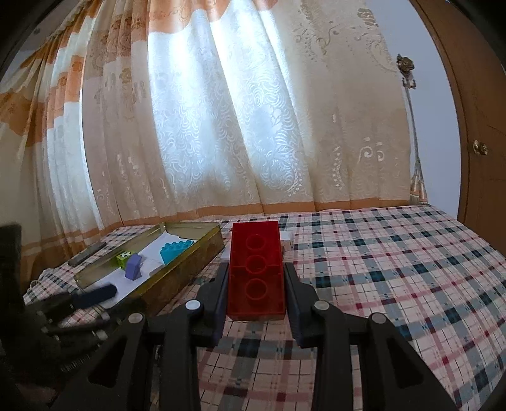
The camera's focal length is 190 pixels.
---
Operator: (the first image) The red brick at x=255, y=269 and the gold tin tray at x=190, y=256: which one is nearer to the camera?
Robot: red brick
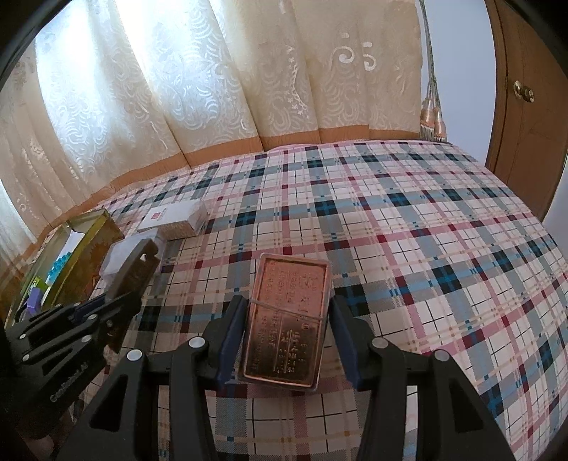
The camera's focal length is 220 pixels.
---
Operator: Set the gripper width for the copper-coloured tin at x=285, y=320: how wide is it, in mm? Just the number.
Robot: 40
